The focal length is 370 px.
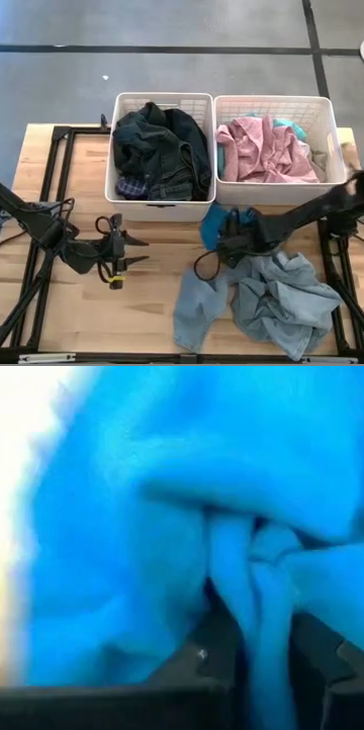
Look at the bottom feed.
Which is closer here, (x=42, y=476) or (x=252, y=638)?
(x=252, y=638)

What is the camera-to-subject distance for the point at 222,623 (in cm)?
8.2

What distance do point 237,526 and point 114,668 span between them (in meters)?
0.053

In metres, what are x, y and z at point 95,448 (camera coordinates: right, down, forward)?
(-0.025, -0.030, 0.113)

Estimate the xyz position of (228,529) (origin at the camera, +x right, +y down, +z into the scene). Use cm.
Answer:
(1.4, -0.5, 10.5)

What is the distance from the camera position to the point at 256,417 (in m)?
0.109

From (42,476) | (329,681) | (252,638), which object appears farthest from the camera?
(42,476)

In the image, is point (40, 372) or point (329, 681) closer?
point (329, 681)

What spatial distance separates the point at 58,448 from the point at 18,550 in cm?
3.6

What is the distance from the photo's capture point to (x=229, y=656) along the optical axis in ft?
0.218

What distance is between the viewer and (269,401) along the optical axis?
0.357 feet

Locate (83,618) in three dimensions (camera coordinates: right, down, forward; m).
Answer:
(-0.028, 0.021, 0.111)

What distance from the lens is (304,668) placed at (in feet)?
0.226

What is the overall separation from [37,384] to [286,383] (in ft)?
0.264

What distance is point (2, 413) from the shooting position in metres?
0.127

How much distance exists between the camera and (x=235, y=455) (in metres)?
0.105

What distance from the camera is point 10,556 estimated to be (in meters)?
0.127

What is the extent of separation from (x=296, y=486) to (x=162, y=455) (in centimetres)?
4.0

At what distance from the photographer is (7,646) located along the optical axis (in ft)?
0.419

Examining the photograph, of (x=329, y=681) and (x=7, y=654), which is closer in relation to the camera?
(x=329, y=681)

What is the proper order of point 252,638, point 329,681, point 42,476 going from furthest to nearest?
point 42,476
point 252,638
point 329,681

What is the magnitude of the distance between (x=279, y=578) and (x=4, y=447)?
98 millimetres

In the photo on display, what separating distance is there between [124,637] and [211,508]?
44mm
